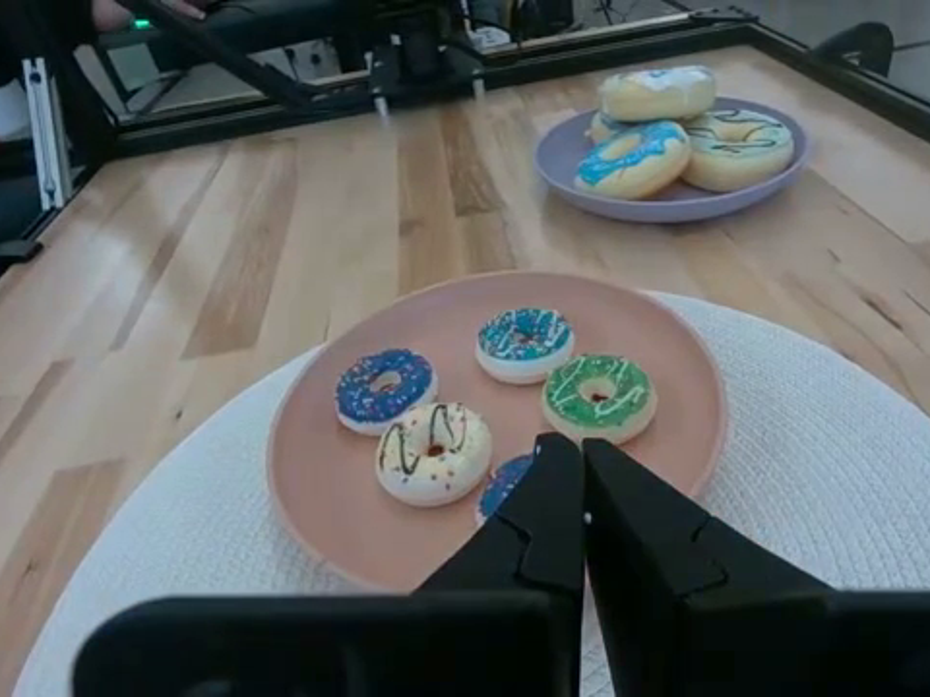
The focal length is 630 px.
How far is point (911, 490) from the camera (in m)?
0.240
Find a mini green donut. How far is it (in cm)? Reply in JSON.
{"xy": [601, 399], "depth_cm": 27.7}
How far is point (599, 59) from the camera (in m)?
0.694
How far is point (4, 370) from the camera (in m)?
0.386
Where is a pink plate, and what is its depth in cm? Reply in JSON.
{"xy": [386, 541], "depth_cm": 24.5}
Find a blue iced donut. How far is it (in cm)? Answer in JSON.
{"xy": [390, 384], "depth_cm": 29.9}
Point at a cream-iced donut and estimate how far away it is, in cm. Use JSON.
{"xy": [433, 454], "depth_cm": 26.8}
